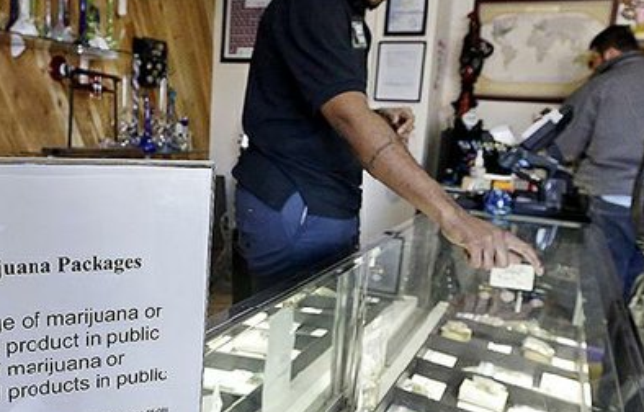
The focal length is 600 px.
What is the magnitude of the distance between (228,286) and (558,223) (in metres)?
1.51

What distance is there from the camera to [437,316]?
1.72 metres

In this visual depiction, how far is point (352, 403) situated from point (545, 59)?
353cm

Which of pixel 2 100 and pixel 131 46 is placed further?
pixel 131 46

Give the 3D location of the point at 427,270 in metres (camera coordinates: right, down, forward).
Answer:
(0.32, 0.21, 1.95)

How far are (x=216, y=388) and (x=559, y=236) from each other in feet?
6.07

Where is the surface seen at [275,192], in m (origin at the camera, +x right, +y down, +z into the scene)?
(-0.13, -0.03, 1.59)

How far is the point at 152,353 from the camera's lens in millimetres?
425

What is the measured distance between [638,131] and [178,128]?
2507 millimetres

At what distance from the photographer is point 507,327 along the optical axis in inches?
65.3

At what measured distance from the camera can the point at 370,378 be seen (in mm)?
1299

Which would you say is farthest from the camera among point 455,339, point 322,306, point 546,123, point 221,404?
point 546,123

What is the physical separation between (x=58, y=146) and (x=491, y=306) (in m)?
2.35

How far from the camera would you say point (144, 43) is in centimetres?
356

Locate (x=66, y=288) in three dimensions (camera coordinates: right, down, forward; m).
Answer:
(-0.17, 0.06, 0.38)

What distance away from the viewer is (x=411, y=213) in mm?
4340

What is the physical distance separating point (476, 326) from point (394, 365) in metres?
0.37

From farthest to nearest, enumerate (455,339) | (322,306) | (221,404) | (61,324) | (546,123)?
(546,123) > (455,339) > (322,306) > (221,404) > (61,324)

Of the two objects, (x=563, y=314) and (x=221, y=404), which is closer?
(x=221, y=404)

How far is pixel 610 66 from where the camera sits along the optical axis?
325 centimetres

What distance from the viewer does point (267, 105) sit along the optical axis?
63.1 inches

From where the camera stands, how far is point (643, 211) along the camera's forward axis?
1577mm
